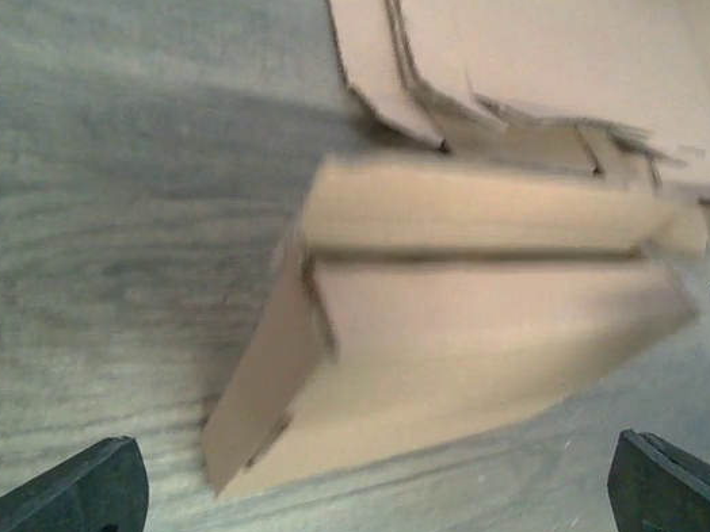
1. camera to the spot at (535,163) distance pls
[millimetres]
Roughly 407 mm from the viewpoint.
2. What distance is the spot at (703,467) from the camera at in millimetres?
Roughly 72 mm.
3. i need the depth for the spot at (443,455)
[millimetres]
The depth is 307 mm.
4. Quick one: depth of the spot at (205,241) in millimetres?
Roughly 273 mm from the viewpoint.
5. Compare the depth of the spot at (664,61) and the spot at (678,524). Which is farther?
Looks like the spot at (664,61).
